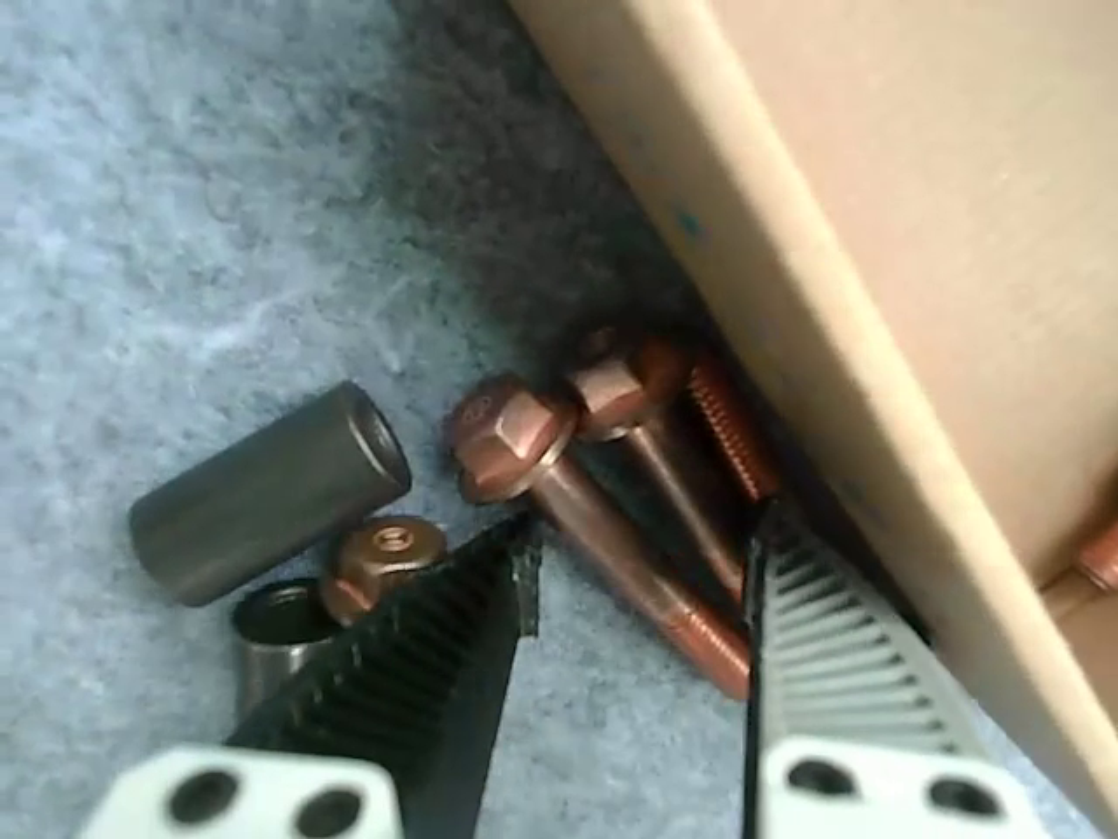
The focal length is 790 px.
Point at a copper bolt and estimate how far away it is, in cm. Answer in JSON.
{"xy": [390, 549], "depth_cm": 11.7}
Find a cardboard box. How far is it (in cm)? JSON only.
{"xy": [876, 179], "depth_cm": 11.9}
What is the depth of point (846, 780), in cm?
7.5
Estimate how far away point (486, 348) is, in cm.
11.7
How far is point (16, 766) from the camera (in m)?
0.126
